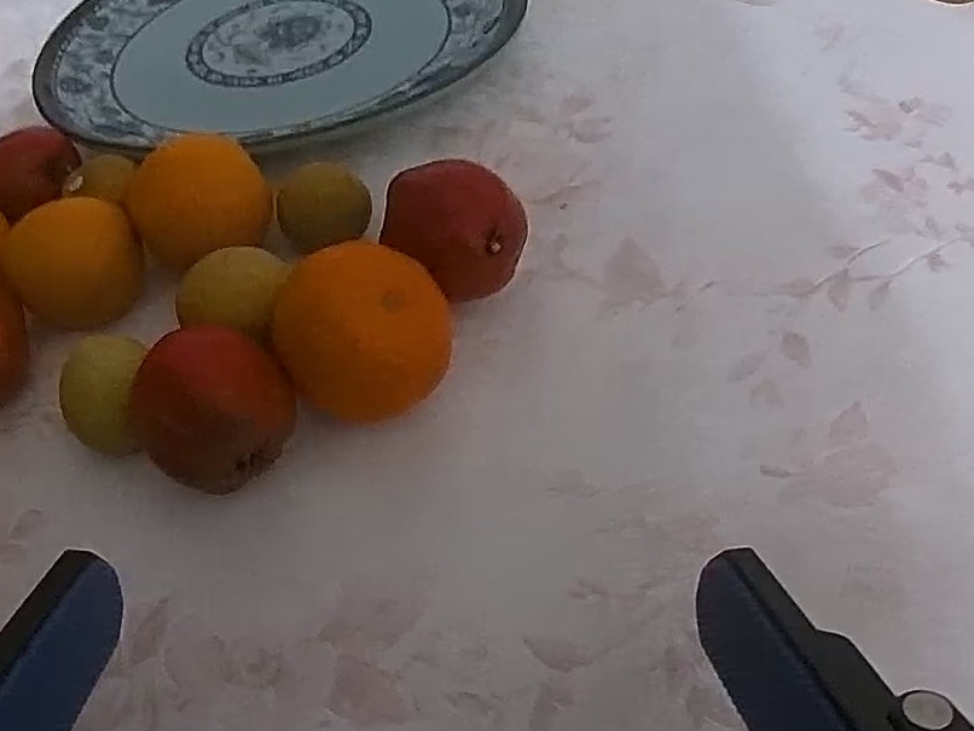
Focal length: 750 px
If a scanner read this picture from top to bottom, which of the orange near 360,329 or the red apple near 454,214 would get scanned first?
The red apple.
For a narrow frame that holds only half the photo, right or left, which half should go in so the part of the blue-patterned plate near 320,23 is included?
Left.
